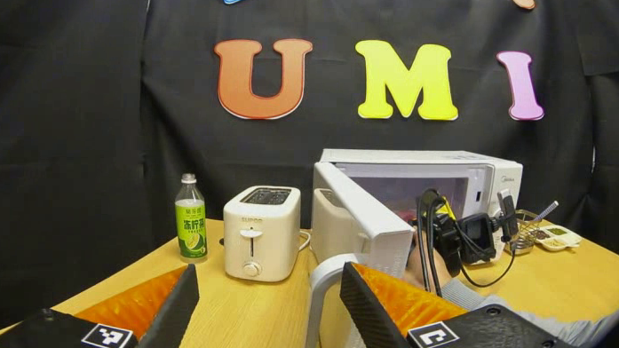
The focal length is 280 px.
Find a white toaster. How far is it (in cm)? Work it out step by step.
Position in the image: (262, 210)
Edges: (224, 233), (298, 233)
Apparent size = 298 - 224 = 74 px
Physical size ≈ 12.7 cm
Distance = focal length × physical size / apparent size = 280 × 12.7 / 74 = 48.1 cm
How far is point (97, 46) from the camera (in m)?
0.698
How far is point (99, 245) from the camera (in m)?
0.700
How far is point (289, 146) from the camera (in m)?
0.891
